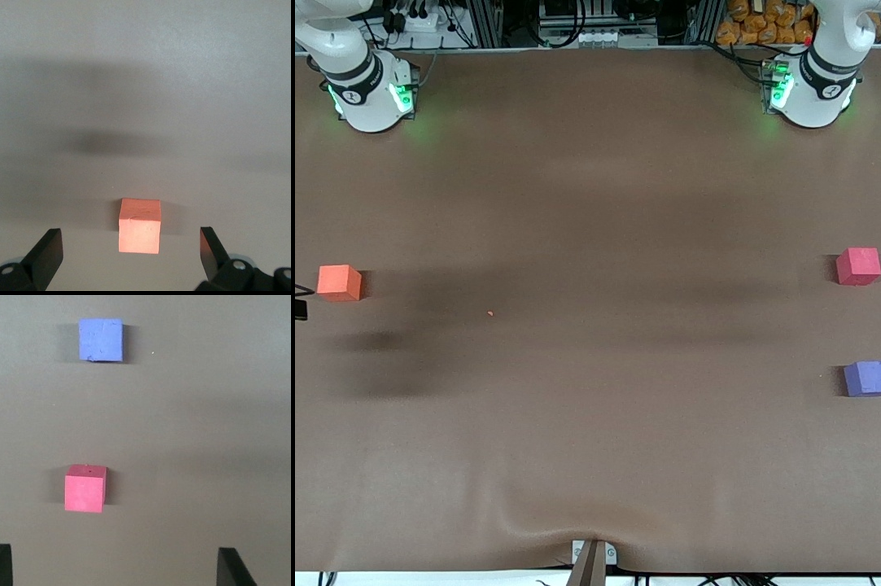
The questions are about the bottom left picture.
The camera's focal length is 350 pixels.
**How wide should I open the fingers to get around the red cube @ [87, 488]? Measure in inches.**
It measures about 2.6 in.

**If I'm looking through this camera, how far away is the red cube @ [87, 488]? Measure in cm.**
Roughly 55.1 cm.

